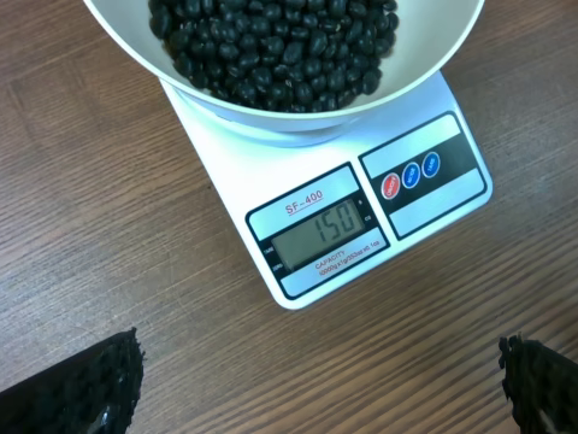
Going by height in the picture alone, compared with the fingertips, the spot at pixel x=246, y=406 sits lower.
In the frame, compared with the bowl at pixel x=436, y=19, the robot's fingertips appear lower.
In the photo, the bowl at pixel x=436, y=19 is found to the right of the gripper.
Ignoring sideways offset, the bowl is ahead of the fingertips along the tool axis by 137 mm.
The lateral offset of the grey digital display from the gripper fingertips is 2 mm to the right.
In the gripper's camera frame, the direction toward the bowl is up.
